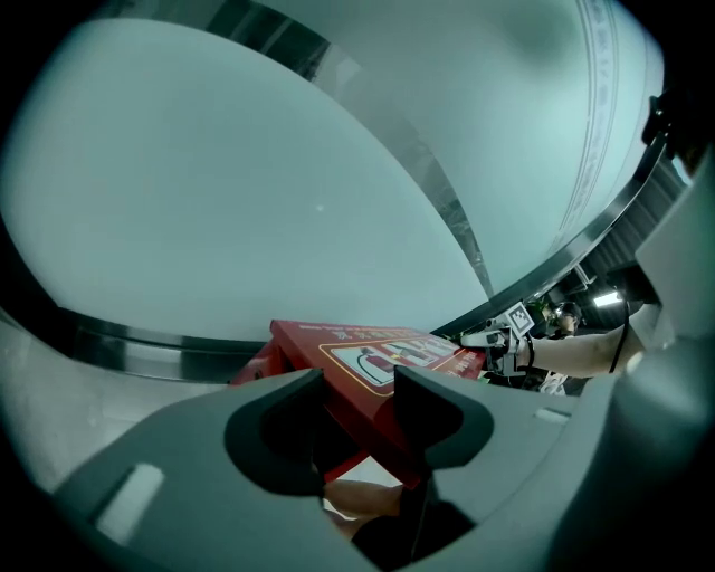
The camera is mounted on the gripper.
The distance from the camera to the spot at pixel column 324, row 169 is one hundred fifty-nine millimetres.
From where the picture was taken, the spot at pixel column 456, row 236 is about three hundred twenty-three millimetres away.
The vector from the spot at pixel column 324, row 169 to the spot at pixel column 397, row 151 has a length of eighty-five millimetres.
